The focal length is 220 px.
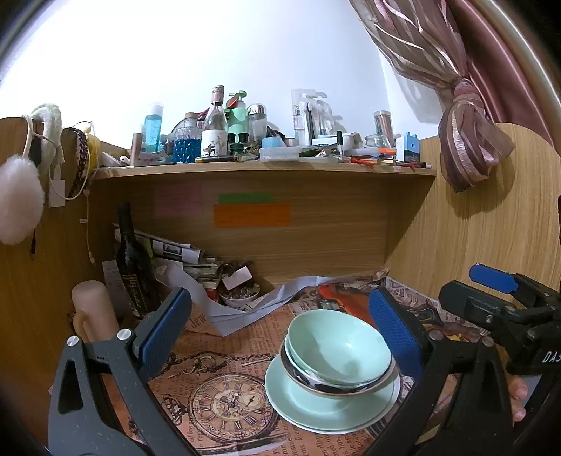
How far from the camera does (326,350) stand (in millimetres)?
279

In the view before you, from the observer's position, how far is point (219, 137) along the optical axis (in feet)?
1.179

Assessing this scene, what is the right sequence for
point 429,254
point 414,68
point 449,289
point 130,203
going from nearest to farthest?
point 449,289 < point 414,68 < point 429,254 < point 130,203

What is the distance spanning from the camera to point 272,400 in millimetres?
208

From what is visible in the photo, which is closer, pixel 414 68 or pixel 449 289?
pixel 449 289

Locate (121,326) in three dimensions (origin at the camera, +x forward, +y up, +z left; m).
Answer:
(0.326, -0.209, 0.332)

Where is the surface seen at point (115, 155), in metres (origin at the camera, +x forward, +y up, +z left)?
(0.392, 0.173, 0.400)

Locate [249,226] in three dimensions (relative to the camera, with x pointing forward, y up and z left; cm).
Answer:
(57.8, 0.0, 8.4)

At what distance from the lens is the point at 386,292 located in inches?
3.87

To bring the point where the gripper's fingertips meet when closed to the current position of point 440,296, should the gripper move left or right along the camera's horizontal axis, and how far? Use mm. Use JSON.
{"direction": "right", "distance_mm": 99}

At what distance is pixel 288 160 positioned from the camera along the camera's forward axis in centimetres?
34.6

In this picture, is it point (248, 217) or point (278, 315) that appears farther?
point (248, 217)

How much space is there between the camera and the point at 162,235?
543 mm

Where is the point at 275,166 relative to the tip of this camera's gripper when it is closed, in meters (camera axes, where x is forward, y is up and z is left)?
(0.219, 0.135, 0.008)

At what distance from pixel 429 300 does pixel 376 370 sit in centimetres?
32.6

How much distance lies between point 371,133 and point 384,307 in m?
0.661

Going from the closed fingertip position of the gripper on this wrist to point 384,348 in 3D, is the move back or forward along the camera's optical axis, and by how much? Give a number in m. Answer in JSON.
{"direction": "forward", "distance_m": 0.113}

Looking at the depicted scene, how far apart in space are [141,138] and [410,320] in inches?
19.00

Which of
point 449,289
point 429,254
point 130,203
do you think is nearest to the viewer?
point 449,289

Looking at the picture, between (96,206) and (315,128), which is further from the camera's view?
(315,128)

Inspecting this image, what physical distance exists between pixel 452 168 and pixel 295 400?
1.424 ft

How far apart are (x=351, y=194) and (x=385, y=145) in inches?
7.19

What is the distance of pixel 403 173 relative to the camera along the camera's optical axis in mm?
396

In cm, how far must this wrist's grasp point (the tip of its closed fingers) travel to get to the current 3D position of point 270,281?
49.6

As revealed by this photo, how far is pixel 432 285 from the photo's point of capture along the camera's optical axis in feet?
1.392

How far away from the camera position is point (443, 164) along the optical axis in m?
0.304

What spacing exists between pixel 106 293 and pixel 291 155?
0.415m
